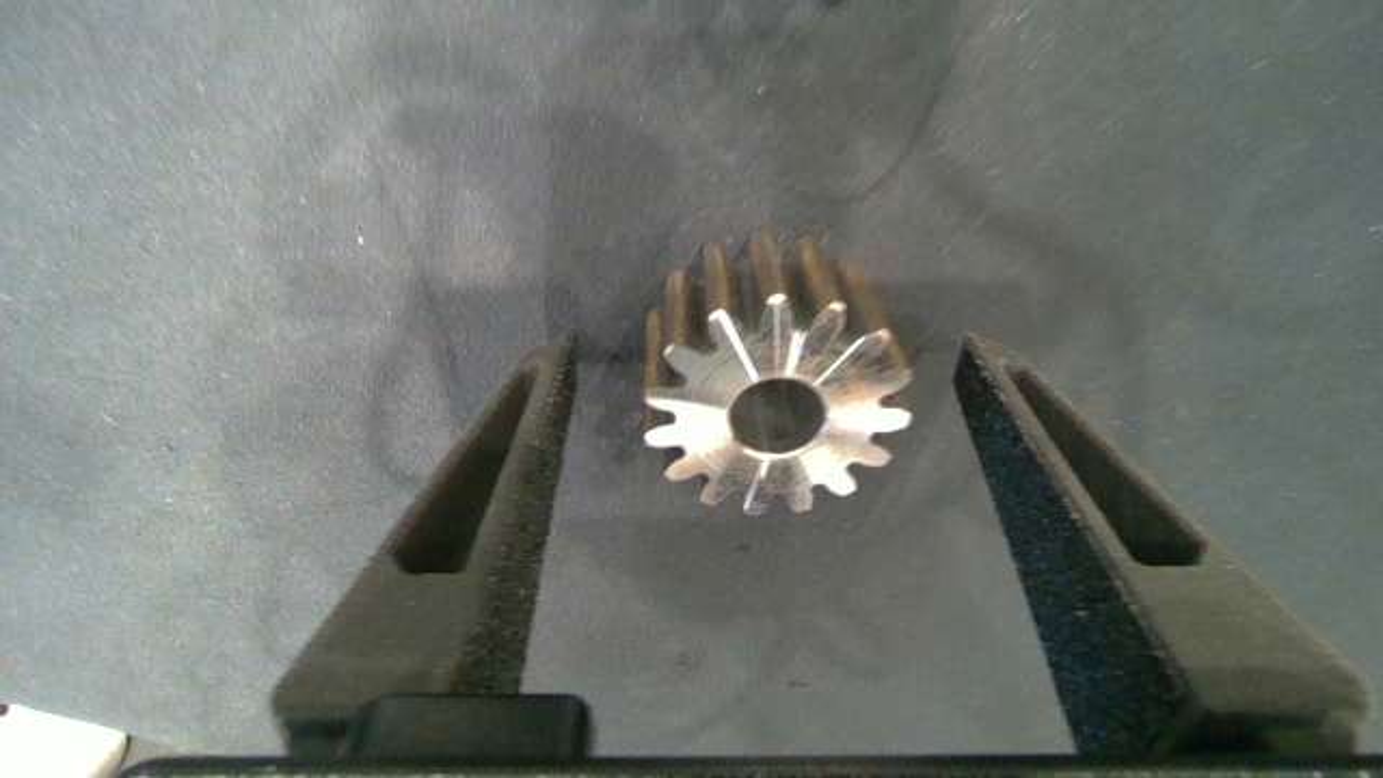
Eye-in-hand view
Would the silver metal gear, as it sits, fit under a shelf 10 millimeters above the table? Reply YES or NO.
NO
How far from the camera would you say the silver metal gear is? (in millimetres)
110 millimeters
